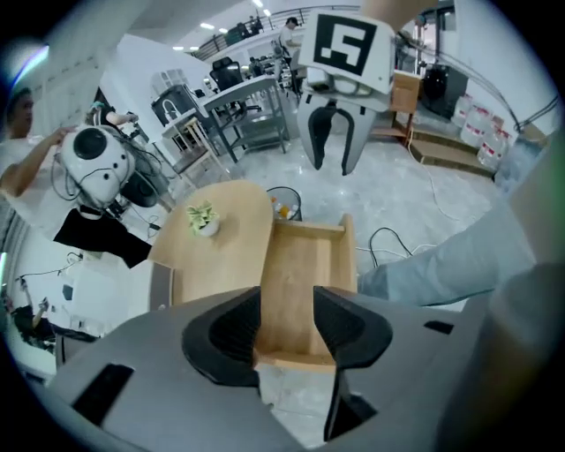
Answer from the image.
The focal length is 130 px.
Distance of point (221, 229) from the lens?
34.0 centimeters
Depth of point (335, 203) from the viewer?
85.7 centimeters
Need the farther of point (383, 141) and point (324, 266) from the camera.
Point (383, 141)
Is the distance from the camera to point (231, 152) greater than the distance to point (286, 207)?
Yes
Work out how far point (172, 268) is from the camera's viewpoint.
30.2 centimeters
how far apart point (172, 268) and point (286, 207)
56.8 centimeters
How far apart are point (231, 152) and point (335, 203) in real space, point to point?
135.7 centimeters
